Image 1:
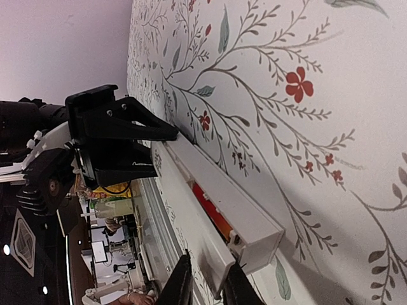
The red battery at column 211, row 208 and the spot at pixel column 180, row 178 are 3 cm apart.
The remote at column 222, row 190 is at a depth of 11 cm.
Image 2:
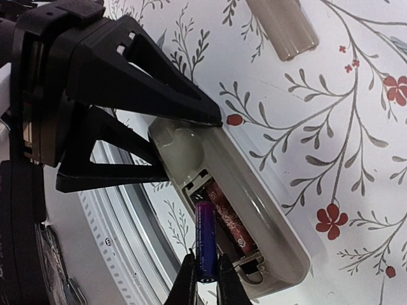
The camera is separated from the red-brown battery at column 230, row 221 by 11 cm.
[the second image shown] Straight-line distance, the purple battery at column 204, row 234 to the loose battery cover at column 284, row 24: 11 cm.
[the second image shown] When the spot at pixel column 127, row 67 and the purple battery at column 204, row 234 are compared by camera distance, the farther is the purple battery at column 204, row 234.
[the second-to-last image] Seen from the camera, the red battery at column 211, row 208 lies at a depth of 10 cm.
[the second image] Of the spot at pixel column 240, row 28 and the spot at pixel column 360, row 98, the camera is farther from the spot at pixel column 240, row 28.
